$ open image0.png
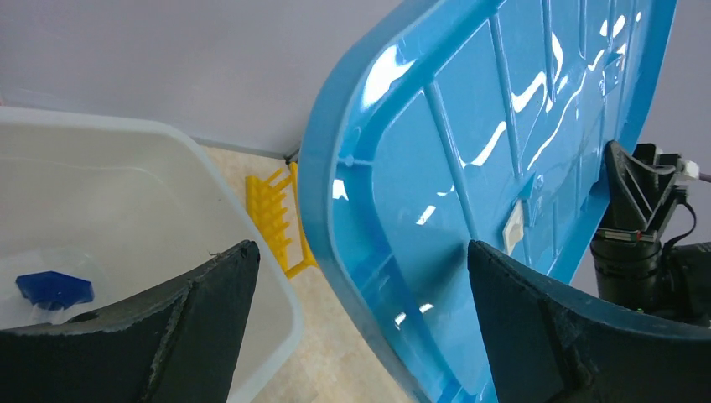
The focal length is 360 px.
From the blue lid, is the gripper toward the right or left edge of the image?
Left.
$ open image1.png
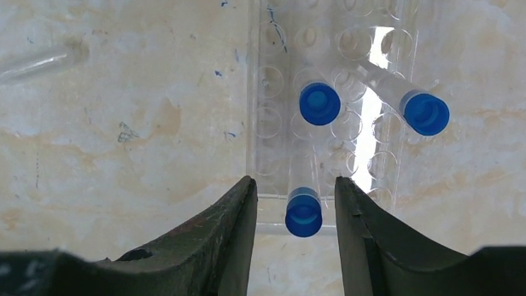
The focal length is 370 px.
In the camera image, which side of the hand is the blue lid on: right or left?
Right.
